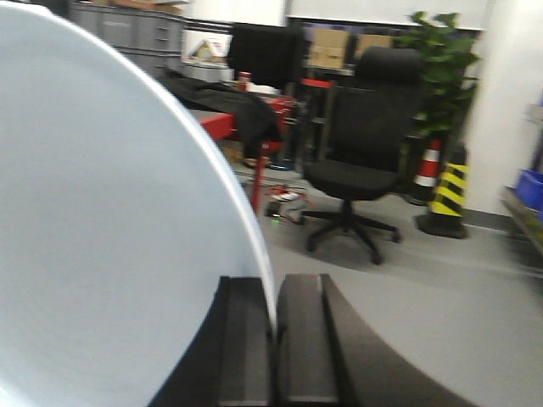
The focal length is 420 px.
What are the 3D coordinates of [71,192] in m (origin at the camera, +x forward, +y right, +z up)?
(0.144, -0.068, -0.001)

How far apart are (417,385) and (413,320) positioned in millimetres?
1987

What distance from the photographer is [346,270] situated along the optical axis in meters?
2.214

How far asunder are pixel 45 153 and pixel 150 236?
1.74 inches

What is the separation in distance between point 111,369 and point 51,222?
5.9 centimetres

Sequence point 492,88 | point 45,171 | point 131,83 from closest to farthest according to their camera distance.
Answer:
1. point 131,83
2. point 45,171
3. point 492,88

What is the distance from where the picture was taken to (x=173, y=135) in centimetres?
12.0

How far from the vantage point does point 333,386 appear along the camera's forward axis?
79mm

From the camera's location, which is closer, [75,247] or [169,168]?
[169,168]

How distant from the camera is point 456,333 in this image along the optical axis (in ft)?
6.029

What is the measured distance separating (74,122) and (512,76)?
3.342 meters

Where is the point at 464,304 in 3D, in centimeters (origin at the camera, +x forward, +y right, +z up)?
(205.2, 94.2, -56.0)

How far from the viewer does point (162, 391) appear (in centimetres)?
7.2

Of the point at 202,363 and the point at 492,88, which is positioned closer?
the point at 202,363

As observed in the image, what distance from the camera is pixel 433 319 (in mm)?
1910

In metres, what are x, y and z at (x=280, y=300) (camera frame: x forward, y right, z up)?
(0.103, 0.002, -0.027)

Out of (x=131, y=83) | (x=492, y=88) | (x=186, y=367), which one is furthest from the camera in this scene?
(x=492, y=88)

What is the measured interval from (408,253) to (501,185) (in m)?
0.921

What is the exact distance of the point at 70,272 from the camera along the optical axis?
15.4cm

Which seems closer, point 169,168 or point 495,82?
point 169,168

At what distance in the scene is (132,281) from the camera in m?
0.149

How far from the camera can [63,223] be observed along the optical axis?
0.149 meters

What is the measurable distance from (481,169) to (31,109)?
10.116 ft
